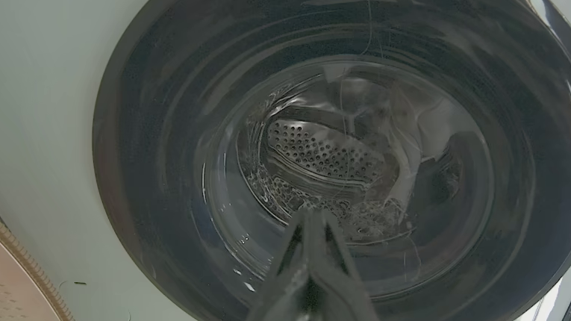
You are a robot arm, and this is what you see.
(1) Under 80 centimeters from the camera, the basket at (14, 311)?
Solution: Yes.
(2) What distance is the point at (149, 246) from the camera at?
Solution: About 41.7 centimeters.
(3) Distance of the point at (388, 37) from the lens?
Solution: About 29.9 centimeters.
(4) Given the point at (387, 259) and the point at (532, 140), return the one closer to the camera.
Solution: The point at (532, 140).
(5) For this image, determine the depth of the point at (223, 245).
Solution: About 43.8 centimeters.
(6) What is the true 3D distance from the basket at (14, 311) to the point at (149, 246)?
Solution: About 17.3 centimeters.
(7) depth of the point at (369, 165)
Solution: About 41.7 centimeters.
